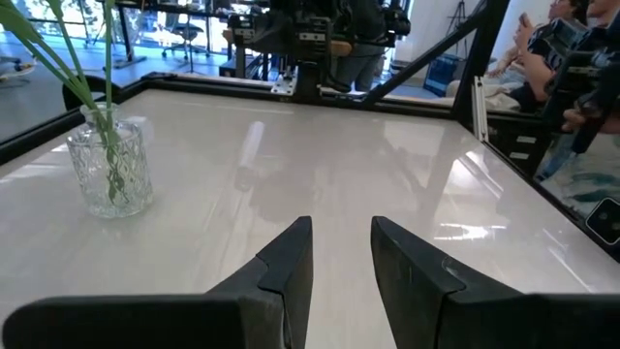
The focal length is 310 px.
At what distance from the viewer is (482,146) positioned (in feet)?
2.058

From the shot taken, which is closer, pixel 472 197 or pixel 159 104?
pixel 472 197

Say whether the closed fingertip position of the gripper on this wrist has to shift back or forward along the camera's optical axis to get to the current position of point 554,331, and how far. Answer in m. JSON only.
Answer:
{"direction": "back", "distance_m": 0.073}

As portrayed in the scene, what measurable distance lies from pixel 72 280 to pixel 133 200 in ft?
0.329

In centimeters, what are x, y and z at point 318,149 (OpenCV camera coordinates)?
(0.9, -4.7, 53.1)

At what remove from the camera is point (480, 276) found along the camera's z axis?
65 mm

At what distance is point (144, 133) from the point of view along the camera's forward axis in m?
0.512

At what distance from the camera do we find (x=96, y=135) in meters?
0.304

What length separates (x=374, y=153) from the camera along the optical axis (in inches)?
21.41

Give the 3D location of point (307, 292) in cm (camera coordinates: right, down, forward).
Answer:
(-0.2, 3.3, 9.0)

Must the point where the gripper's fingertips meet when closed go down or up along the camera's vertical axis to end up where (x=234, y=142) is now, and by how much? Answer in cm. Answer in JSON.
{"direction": "up", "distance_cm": 7.8}

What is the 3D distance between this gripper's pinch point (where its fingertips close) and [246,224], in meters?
0.250

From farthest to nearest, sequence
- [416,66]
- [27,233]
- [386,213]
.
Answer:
[416,66], [386,213], [27,233]

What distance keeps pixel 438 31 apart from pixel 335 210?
520.6cm

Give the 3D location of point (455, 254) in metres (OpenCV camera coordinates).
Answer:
(0.154, 0.083, 0.338)

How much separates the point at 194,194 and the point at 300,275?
336 mm

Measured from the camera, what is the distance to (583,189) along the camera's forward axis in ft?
7.549

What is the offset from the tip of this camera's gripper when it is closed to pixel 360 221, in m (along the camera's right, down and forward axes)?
(0.046, 0.033, 0.262)

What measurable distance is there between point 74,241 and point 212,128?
1.015 ft

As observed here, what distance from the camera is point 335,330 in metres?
0.244

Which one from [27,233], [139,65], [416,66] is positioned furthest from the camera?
[139,65]

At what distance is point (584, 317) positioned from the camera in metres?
0.036

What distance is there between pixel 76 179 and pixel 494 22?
776 mm

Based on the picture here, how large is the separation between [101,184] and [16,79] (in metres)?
4.234

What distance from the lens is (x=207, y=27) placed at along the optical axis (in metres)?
4.132

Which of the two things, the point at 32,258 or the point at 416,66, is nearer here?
the point at 32,258

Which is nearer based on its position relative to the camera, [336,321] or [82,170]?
[336,321]
